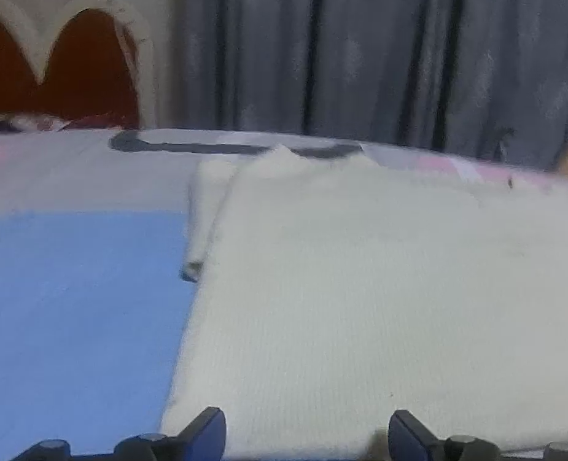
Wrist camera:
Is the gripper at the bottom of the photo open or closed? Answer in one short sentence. The gripper is open.
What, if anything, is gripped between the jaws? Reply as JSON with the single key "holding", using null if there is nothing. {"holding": null}
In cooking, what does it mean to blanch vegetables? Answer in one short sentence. Blanching means briefly boiling vegetables and then cooling them quickly in ice water.
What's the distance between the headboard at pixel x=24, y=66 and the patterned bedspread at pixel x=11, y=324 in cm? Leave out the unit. 133.8
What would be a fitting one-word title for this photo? Laundry
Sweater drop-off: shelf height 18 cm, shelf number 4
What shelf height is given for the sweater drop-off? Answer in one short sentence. The shelf height given is 18 cm.
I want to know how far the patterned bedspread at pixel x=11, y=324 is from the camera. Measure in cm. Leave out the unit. 20.5
